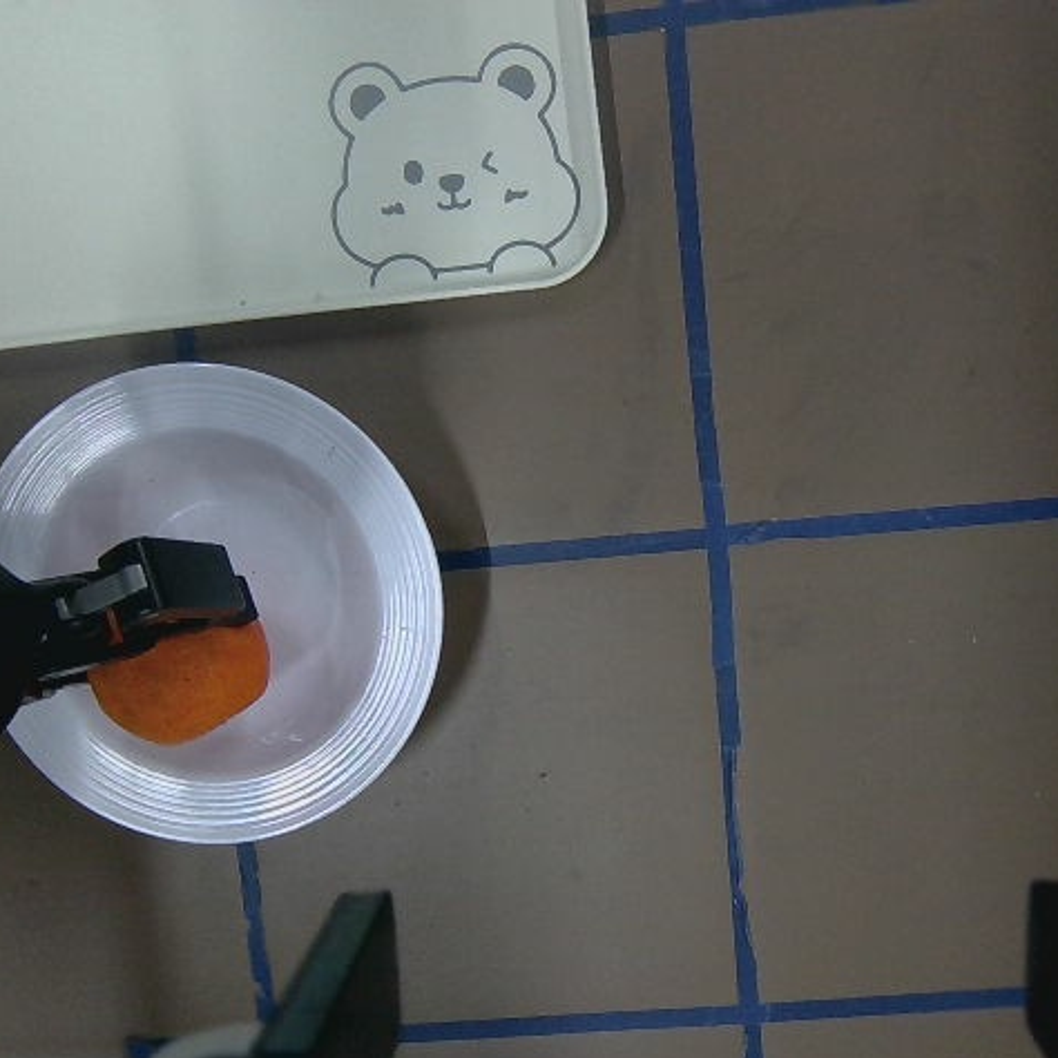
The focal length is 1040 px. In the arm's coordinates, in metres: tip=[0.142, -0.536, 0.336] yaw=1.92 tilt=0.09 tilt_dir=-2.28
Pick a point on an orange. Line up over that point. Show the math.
Orange: at (168, 693)
Where the gripper would land: (687, 633)
Offset right in the image ≈ -0.208 m
Offset up in the image ≈ -0.009 m
Image right, in the arm's axes = (cos(yaw), sin(yaw)) = (cos(1.92), sin(1.92)) = (-0.342, 0.940)
Image up, in the arm's axes = (-sin(yaw), cos(yaw)) = (-0.940, -0.342)
Move = offset right · image right + offset up · image up = -0.208 · (-0.342, 0.940) + (-0.009) · (-0.940, -0.342) = (0.080, -0.192) m
Target = tip + move = (0.142, -0.536) + (0.080, -0.192) = (0.222, -0.728) m
Distance to move = √(0.080² + (-0.192)²) = 0.208 m
Lined up before moving (within 0.02 m)? 0.208 ≥ 0.02, so no
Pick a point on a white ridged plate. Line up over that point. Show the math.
White ridged plate: at (188, 451)
Where the gripper would land: (687, 633)
Offset right in the image ≈ -0.228 m
Offset up in the image ≈ 0.090 m
Image right, in the arm's axes = (cos(yaw), sin(yaw)) = (cos(1.92), sin(1.92)) = (-0.342, 0.940)
Image up, in the arm's axes = (-sin(yaw), cos(yaw)) = (-0.940, -0.342)
Move = offset right · image right + offset up · image up = -0.228 · (-0.342, 0.940) + 0.090 · (-0.940, -0.342) = (-0.007, -0.245) m
Target = tip + move = (0.142, -0.536) + (-0.007, -0.245) = (0.135, -0.781) m
Distance to move = √((-0.007)² + (-0.245)²) = 0.245 m
Lined up before moving (within 0.02 m)? 0.245 ≥ 0.02, so no
